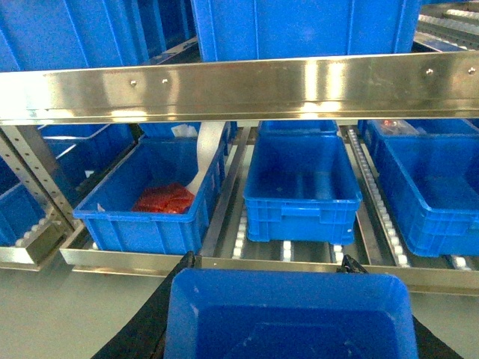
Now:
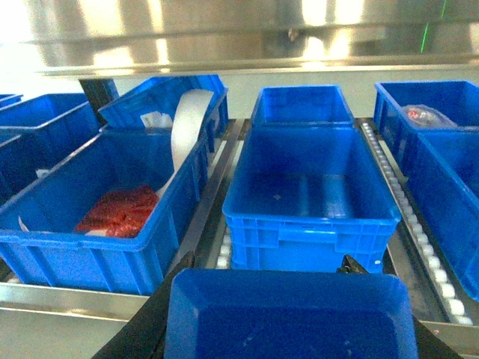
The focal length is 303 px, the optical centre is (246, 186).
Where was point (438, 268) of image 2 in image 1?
[394, 235]
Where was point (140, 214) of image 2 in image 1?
[177, 202]
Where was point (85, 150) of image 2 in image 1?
[132, 155]
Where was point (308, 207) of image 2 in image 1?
[303, 196]
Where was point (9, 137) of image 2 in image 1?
[68, 146]
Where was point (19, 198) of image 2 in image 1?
[97, 190]
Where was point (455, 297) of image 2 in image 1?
[402, 253]
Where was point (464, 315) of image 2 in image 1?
[406, 263]
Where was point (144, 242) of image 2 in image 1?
[193, 216]
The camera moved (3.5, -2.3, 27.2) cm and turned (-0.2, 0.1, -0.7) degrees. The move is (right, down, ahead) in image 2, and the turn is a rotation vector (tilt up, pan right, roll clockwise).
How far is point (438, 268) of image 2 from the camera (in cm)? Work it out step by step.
In image 1: (394, 235)
Lens distortion: small
Corrected for the turn = (394, 235) rotated by (0.2, -0.1, 0.7) degrees = (393, 236)
Disparity in x = 393 − 438 = -45 px
Pixels from centre = 393 − 246 = 147 px
Depth = (focal length × move right − pixels from centre × move ahead) / disparity = (303 × 3.5 − 147 × 27.2) / (-45) = (1060.5 − 3998.4) / (-45) = -2937.9 / (-45) = 65.3 cm
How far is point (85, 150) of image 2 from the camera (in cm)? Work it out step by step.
In image 1: (132, 155)
Lens distortion: small
Corrected for the turn = (132, 155) rotated by (0.2, -0.1, 0.7) degrees = (132, 153)
Disparity in x = 132 − 85 = 47 px
Pixels from centre = 132 − 246 = -114 px
Depth = (focal length × move right − pixels from centre × move ahead) / disparity = (303 × 3.5 − (-114) × 27.2) / 47 = (1060.5 − (-3100.8)) / 47 = 4161.3 / 47 = 88.5 cm
